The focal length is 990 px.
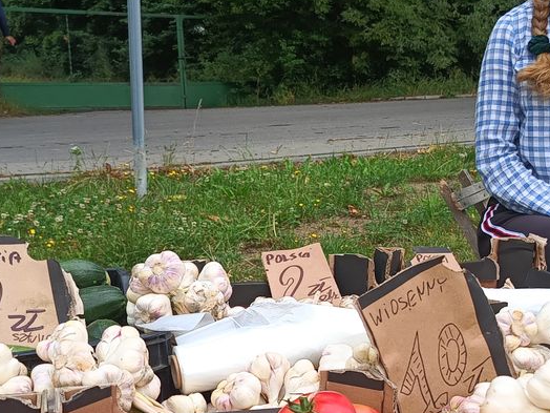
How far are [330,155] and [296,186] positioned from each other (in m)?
2.15

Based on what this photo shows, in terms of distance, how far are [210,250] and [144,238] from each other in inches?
13.6

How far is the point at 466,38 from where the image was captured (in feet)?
57.9

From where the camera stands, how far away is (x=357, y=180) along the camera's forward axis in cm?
684

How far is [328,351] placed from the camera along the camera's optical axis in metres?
2.32

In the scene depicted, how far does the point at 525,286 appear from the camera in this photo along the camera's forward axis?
8.98ft

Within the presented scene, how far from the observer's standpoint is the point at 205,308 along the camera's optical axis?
2.77m

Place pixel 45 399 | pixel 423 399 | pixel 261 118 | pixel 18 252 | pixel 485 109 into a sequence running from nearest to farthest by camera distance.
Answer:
pixel 45 399, pixel 423 399, pixel 18 252, pixel 485 109, pixel 261 118

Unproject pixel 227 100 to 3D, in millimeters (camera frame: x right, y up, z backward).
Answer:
(-853, 1923, -18586)

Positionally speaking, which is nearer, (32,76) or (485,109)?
(485,109)

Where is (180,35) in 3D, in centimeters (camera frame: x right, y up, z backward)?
(-172, 313, -1889)

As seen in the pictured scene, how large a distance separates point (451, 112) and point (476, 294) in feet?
36.5

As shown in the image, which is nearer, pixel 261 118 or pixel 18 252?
pixel 18 252

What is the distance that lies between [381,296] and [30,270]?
1.12 metres

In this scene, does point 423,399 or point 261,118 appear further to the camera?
point 261,118

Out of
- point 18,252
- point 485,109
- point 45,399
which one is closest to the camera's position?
point 45,399

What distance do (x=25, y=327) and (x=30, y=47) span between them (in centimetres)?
1826

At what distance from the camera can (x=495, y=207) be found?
11.0ft

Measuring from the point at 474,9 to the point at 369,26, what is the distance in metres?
1.92

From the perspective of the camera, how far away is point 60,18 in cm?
2041

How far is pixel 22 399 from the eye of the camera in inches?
67.0

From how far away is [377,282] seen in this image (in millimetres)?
3038

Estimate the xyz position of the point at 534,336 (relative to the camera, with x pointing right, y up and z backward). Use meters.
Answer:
(0.64, -0.32, -2.38)
